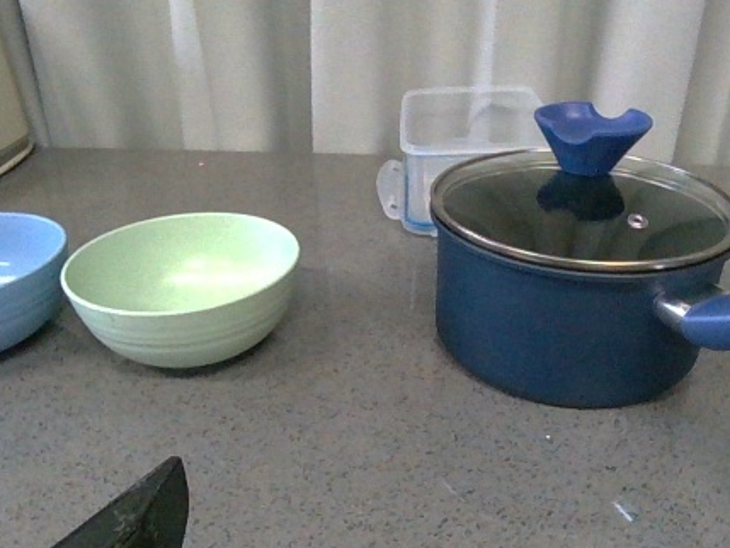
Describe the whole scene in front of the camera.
Two bowls, one light blue and one pale green, sit on the left of a grey countertop, and a dark blue pot with a glass lid stands on the right. A clear plastic container is behind the pot, and pale curtains hang in the background. A dark gripper tip pokes in at the lower left.
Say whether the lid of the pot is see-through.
Yes, the pot's lid is made of see-through glass.
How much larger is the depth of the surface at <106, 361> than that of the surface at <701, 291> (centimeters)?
about 8.7cm
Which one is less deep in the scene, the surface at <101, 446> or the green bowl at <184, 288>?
the surface at <101, 446>
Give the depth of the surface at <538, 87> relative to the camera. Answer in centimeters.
about 70.2cm
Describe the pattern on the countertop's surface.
Fine dark speckles
